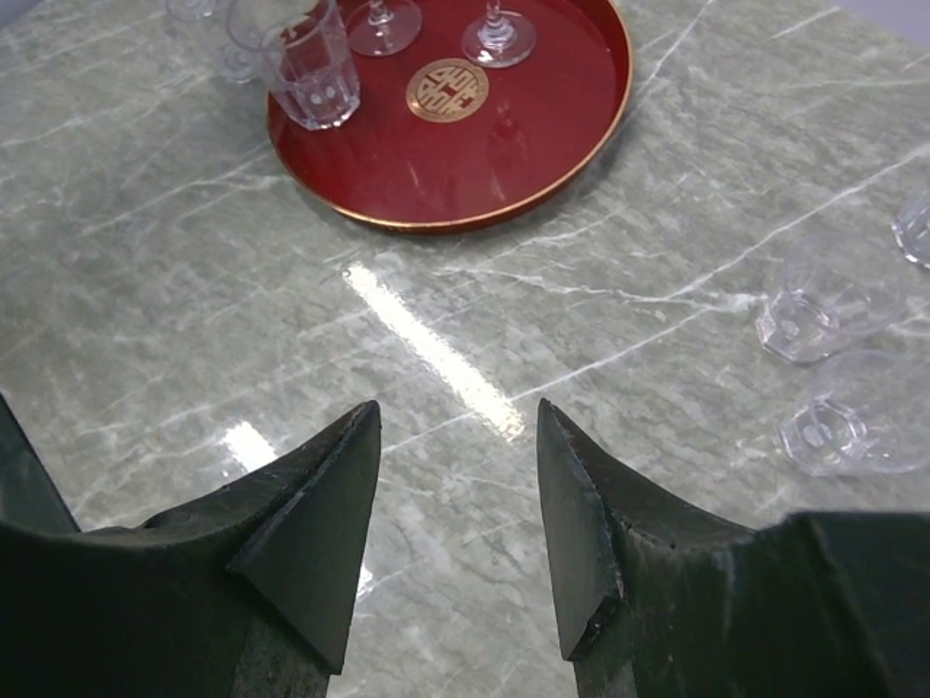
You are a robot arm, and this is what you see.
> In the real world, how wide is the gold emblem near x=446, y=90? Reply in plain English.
2.7 inches, roughly.
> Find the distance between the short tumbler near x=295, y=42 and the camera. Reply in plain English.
It's about 16.6 inches away.
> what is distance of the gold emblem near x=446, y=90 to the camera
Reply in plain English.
19.0 inches from the camera.
